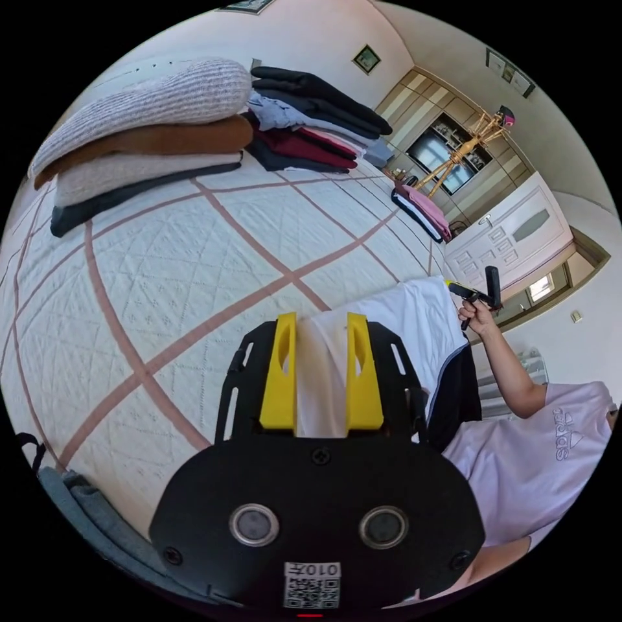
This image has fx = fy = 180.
Range to the point at x=432, y=315?
The camera is separated from the point at x=432, y=315 by 12.7 inches.

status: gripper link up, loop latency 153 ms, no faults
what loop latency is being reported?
The loop latency is 153 ms.

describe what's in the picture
A black gripper with yellow jaws is over a white quilted bed with stacks of folded clothes, while a person in a pale Adidas shirt holds another gripper on the right.

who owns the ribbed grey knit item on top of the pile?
can't tell from the photo

Give the 3D distance separating the quilted bed at x=194, y=259 and the point at x=236, y=315.
Going straight from the quilted bed at x=194, y=259 to the point at x=236, y=315 covers 3.2 inches.

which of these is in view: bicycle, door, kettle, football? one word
Door

Tell me the distance from the camera to the quilted bed at x=194, y=259.
The estimated depth of the quilted bed at x=194, y=259 from the camera is 6.6 inches.

